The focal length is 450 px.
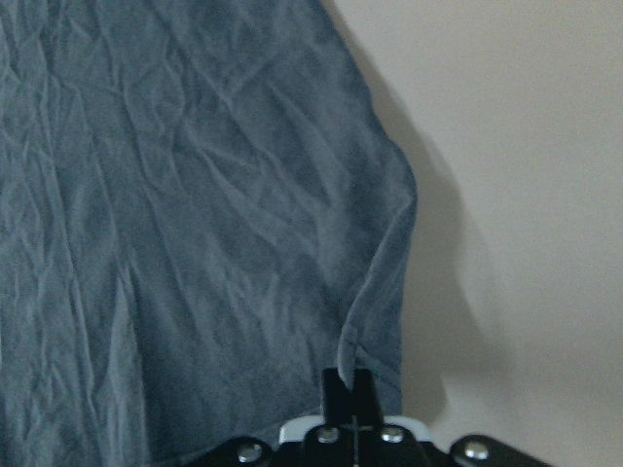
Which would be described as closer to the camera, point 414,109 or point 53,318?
point 414,109

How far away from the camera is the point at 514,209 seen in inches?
7.00

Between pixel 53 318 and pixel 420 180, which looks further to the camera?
pixel 53 318

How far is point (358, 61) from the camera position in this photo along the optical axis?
0.698 ft

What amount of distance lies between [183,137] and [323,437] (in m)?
0.192

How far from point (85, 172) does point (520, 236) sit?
249mm

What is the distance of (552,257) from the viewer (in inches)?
6.73

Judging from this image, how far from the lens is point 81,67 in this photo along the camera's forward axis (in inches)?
11.56

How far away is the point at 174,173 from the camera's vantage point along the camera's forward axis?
0.250m

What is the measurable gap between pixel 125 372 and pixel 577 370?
0.216 meters

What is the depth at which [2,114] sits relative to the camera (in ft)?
1.066

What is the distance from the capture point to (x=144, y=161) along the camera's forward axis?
0.856 feet

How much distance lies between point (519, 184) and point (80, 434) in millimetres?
269

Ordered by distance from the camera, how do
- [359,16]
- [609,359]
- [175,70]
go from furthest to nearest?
1. [175,70]
2. [359,16]
3. [609,359]

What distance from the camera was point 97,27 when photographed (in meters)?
0.291

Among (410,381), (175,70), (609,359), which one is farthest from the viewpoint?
(175,70)

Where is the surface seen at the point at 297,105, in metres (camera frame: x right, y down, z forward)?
(-0.008, -0.062, 0.221)

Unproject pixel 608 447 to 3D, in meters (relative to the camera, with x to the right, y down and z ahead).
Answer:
(0.105, 0.076, 0.158)

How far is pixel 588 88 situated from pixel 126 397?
10.29 inches

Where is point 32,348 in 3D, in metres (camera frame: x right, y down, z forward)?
(-0.178, 0.074, 0.285)

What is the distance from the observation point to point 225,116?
24.0cm

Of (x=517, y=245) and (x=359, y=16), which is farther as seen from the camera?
(x=359, y=16)

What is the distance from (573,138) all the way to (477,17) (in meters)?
0.065
